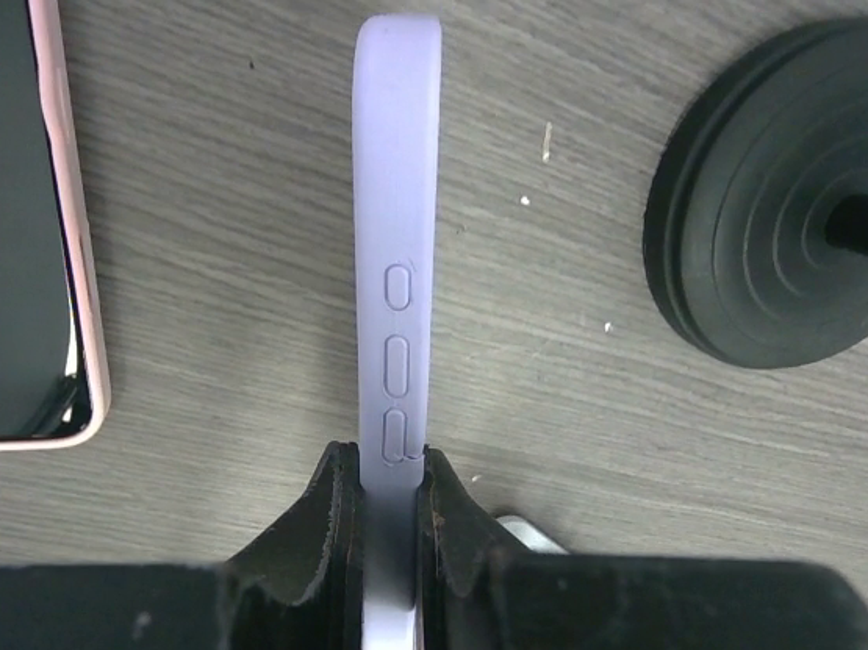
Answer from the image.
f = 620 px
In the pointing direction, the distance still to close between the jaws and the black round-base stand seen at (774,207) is 3.0 inches.
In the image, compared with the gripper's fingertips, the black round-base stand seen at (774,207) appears higher.
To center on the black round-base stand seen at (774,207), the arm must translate right.
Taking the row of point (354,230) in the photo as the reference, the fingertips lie below it.
